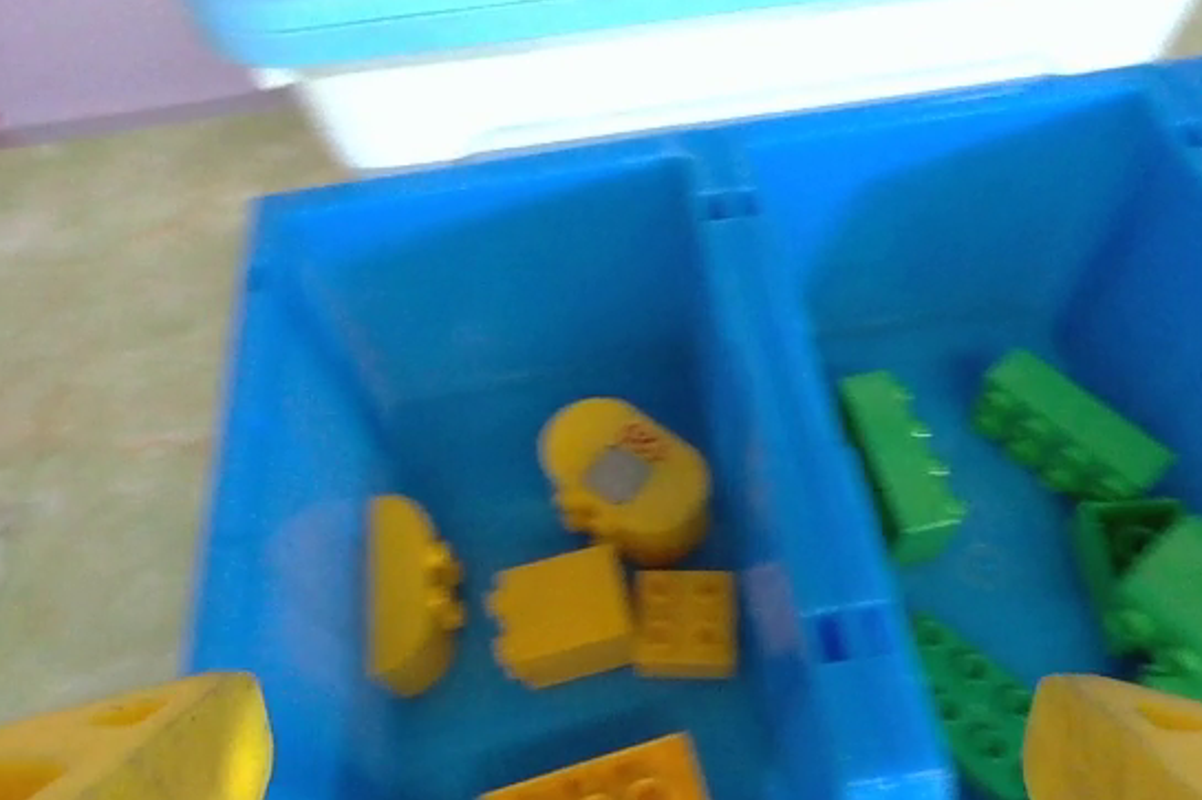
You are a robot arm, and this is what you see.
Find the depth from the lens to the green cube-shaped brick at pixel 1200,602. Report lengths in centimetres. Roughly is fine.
~25 cm
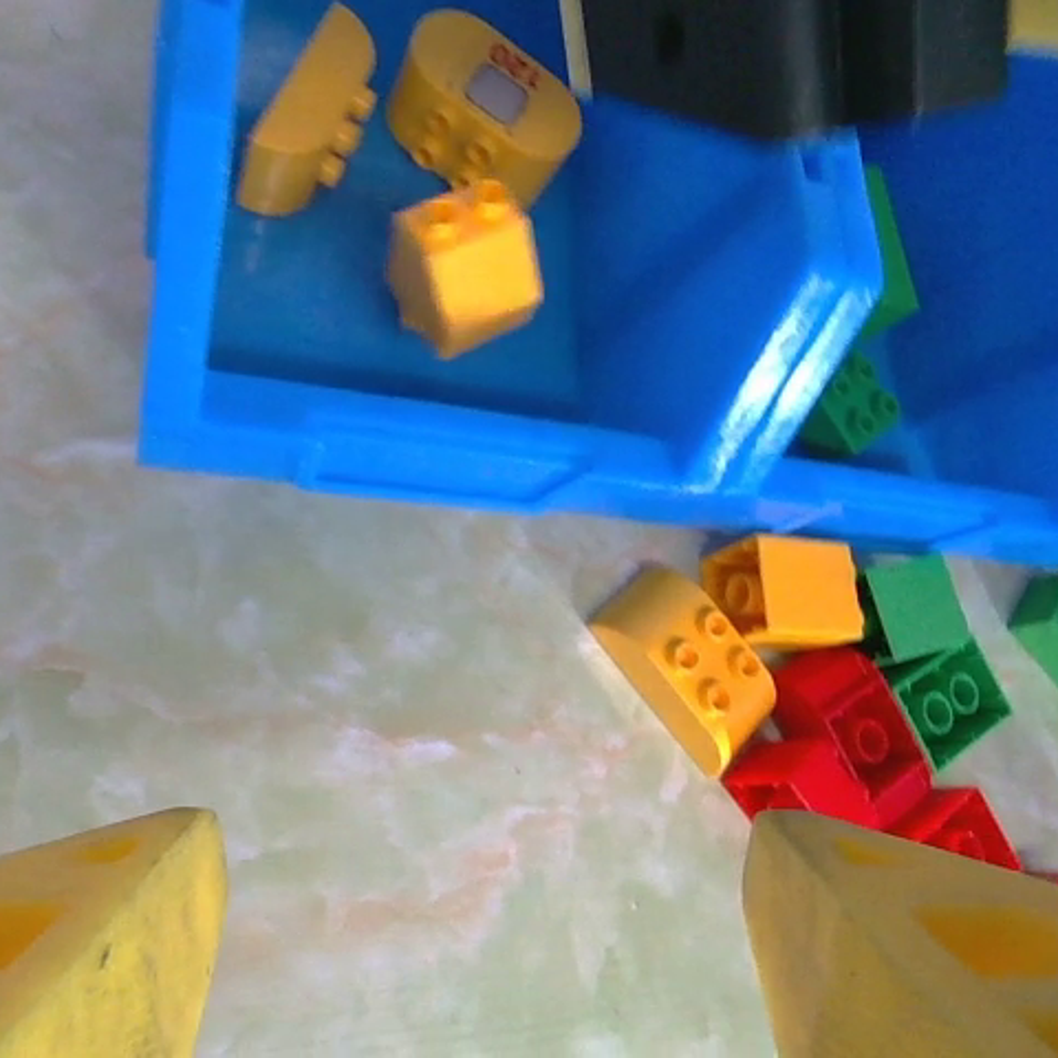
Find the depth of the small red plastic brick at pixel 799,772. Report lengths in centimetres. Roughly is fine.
~26 cm
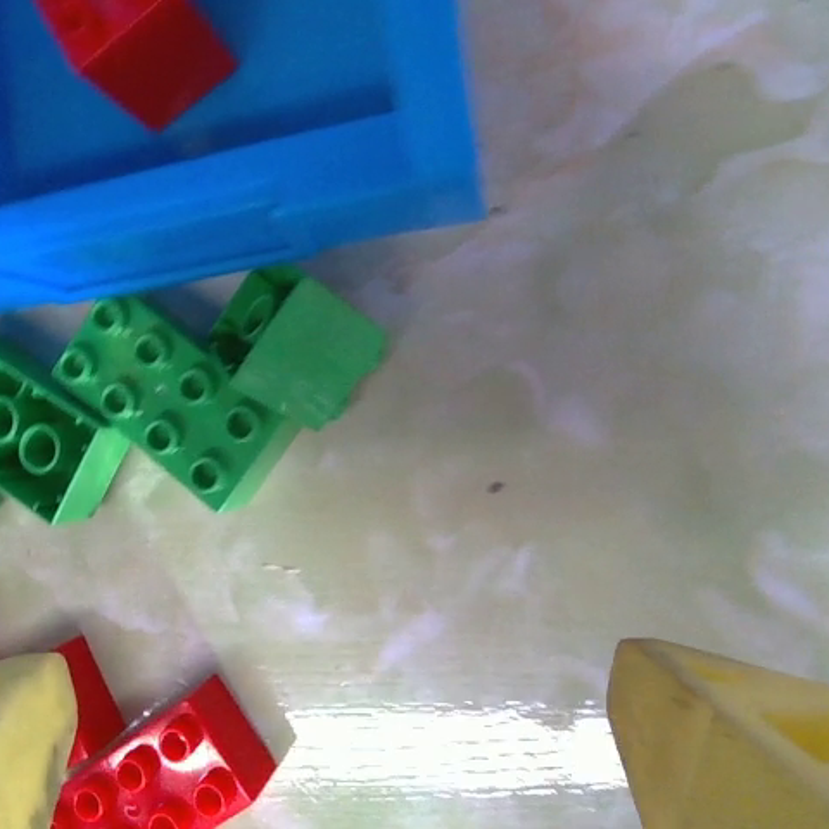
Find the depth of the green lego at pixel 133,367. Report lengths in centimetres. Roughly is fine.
~18 cm
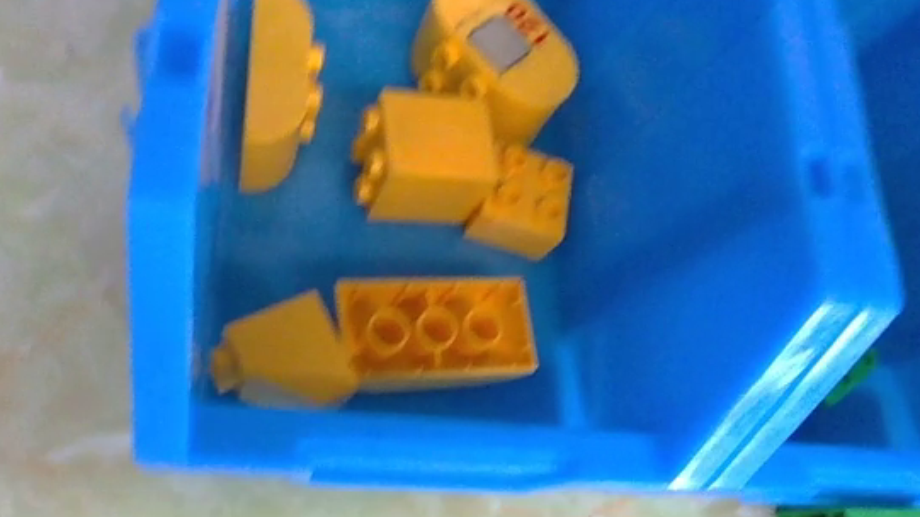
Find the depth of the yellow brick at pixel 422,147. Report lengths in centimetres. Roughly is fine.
~22 cm
